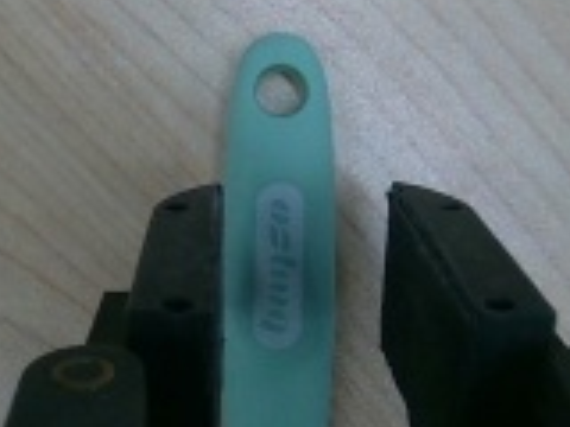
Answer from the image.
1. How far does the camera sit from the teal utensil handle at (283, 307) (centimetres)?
about 10 cm
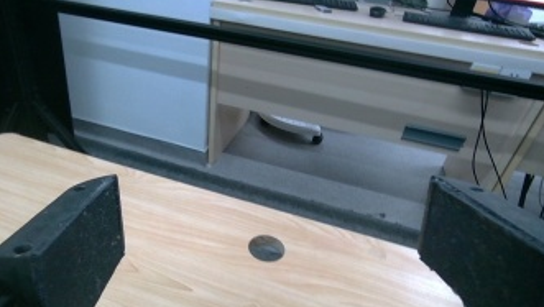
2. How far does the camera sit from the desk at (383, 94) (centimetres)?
about 137 cm
